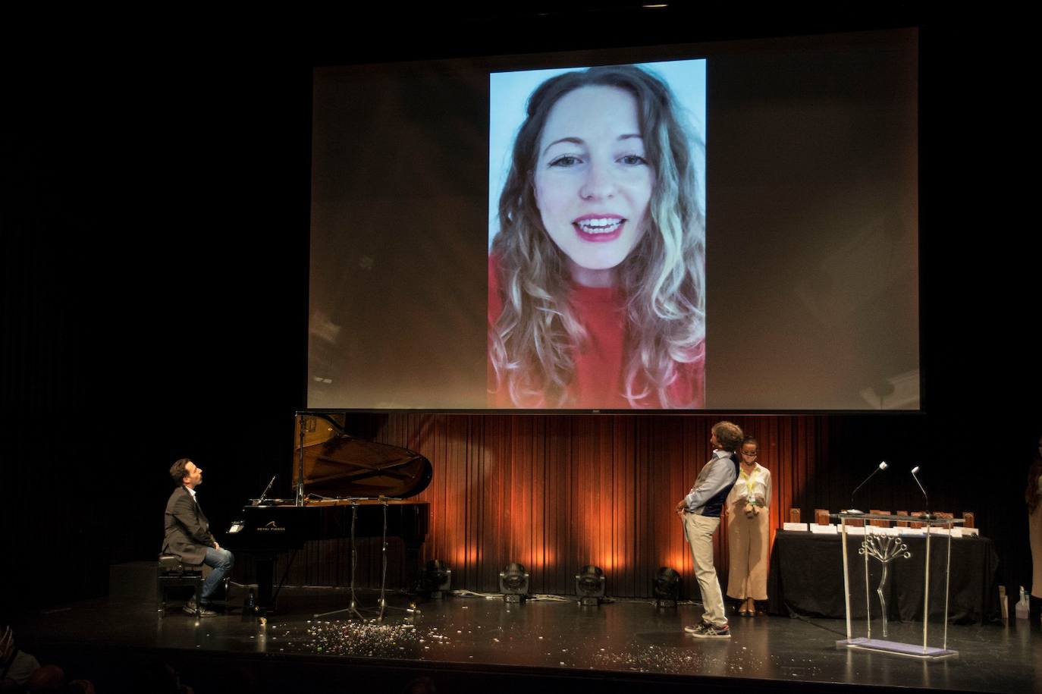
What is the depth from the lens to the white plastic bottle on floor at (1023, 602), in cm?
720.3
